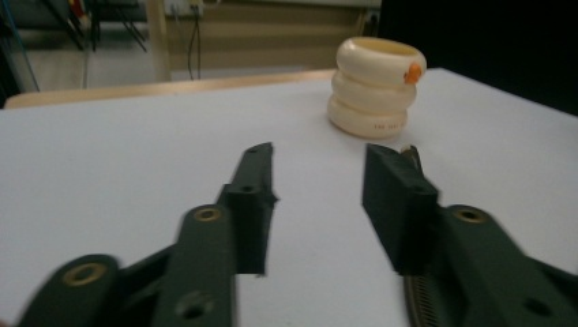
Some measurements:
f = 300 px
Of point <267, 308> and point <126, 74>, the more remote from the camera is point <126, 74>.
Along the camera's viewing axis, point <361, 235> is twenty-three centimetres out.
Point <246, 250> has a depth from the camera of eight centimetres.
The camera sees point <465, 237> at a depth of six centimetres.
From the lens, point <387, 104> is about thirty-three centimetres away.
